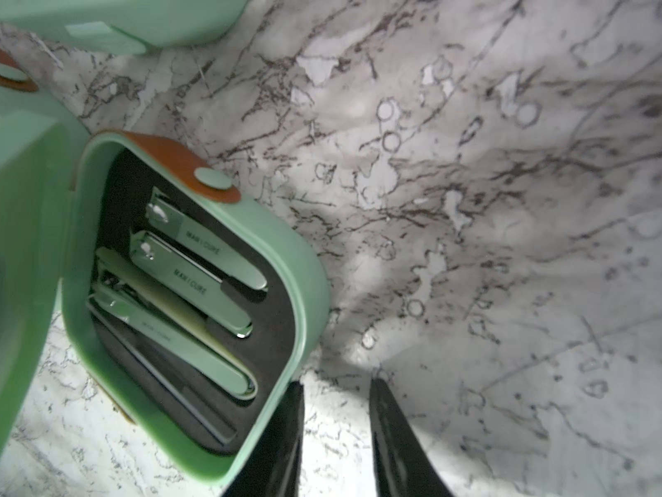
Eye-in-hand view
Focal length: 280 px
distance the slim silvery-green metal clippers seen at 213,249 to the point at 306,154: 42 millimeters
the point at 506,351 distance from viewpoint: 79 millimeters
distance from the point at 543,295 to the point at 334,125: 74 millimeters
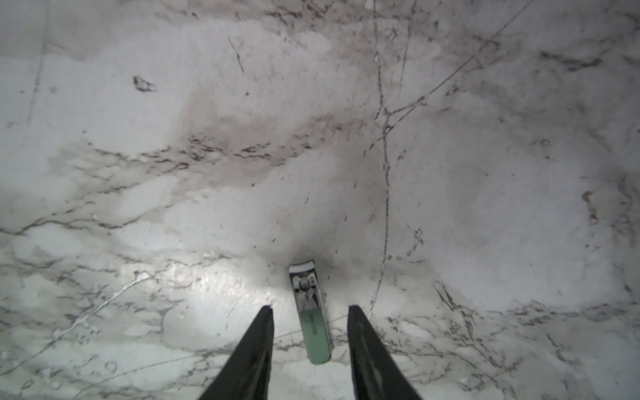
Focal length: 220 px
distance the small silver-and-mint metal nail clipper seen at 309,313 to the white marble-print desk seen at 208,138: 87 millimeters
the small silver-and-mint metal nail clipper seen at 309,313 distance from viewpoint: 105 millimeters
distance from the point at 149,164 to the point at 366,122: 97 millimeters
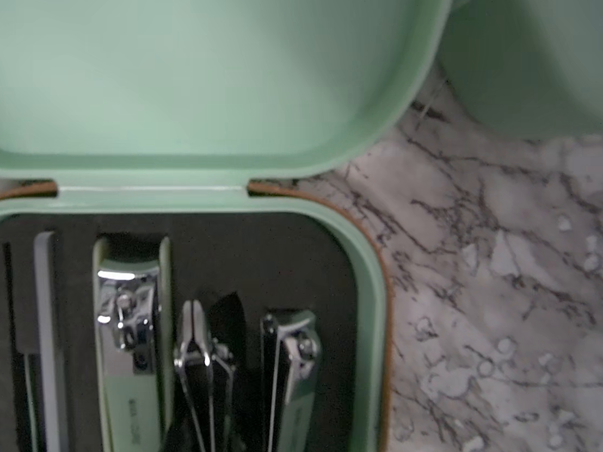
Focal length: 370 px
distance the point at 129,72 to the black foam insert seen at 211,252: 45 millimeters
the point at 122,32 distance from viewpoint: 58 millimeters
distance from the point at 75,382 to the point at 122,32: 81 millimeters
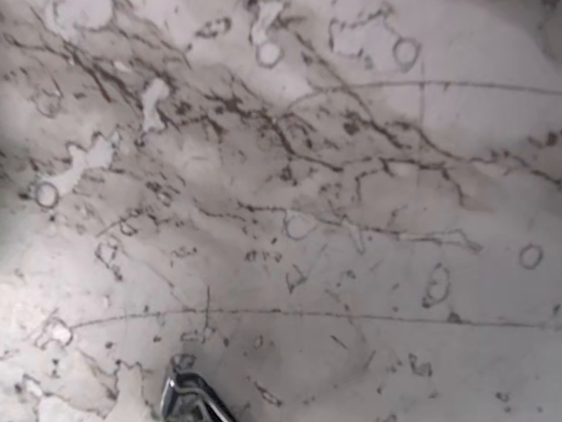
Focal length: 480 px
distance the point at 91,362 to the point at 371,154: 80 millimeters
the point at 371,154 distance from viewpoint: 112 millimeters
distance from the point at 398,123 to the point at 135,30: 60 millimeters
